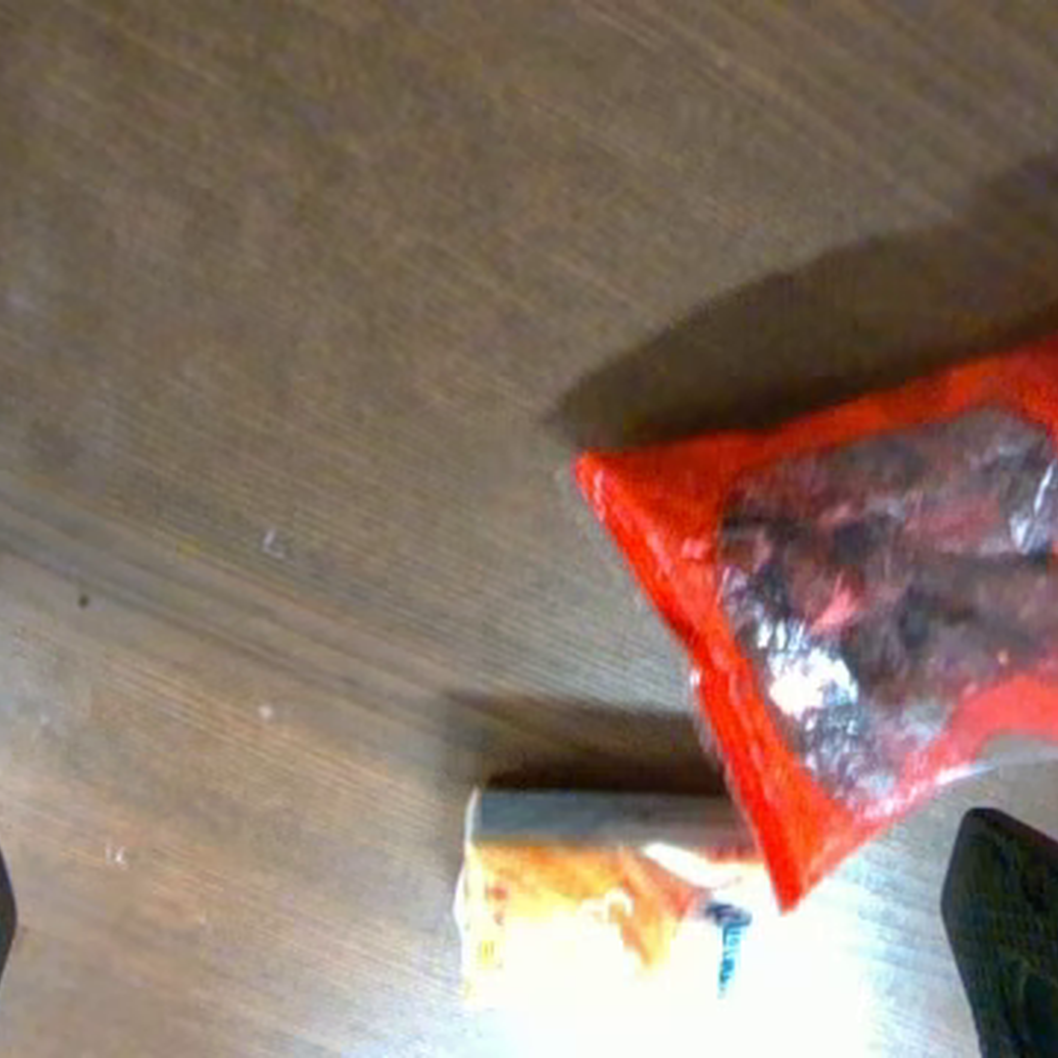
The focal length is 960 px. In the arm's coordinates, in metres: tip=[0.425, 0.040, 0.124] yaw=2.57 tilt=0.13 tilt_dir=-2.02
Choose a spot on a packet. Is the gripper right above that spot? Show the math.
Packet: pixel (1053, 556)
Spot straight below the gripper: (489, 490)
Offset right in the image ≈ 0.109 m
Offset up in the image ≈ 0.000 m
Image right, in the arm's axes = (cos(yaw), sin(yaw)) = (cos(2.57), sin(2.57)) = (-0.841, 0.541)
Image up, in the arm's axes = (-sin(yaw), cos(yaw)) = (-0.541, -0.841)
Move = offset right × image right + offset up × image up = 0.109 × (-0.841, 0.541) + 0.000 × (-0.541, -0.841) = (-0.092, 0.059) m
New position = tip + move = (0.425, 0.040) + (-0.092, 0.059) = (0.333, 0.099) m
Distance to move = √((-0.092)² + 0.059²) = 0.109 m
Lined up (within 0.02 m)? 0.109 ≥ 0.02, so no
